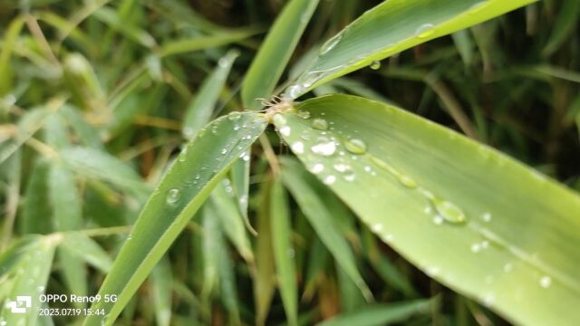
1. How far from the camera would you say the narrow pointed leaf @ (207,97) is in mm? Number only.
211
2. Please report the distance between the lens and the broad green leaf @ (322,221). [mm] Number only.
202
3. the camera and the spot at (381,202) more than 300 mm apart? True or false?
False
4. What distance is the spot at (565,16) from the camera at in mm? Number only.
211
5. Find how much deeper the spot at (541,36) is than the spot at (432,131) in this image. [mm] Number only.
96
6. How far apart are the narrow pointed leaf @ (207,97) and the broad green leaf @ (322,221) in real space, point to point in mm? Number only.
40
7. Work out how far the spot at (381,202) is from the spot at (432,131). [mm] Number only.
13
